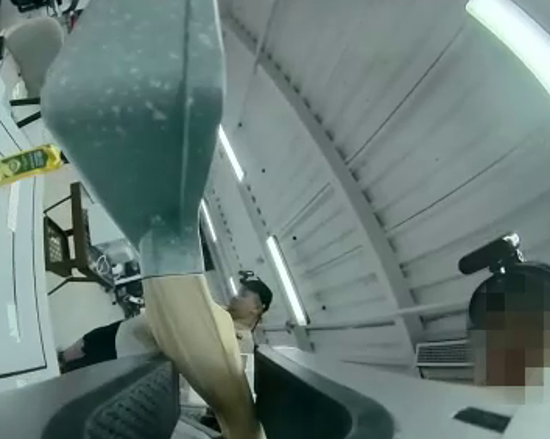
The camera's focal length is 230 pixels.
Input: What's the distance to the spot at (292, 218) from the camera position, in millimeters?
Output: 3358 millimeters
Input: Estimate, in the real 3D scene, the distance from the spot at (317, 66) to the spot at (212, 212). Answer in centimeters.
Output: 346.2 centimeters
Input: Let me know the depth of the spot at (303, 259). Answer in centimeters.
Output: 337.7 centimeters
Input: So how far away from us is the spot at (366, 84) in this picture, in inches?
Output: 74.5 inches
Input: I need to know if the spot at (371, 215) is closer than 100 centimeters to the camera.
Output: Nope
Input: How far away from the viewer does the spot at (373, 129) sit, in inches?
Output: 78.0 inches
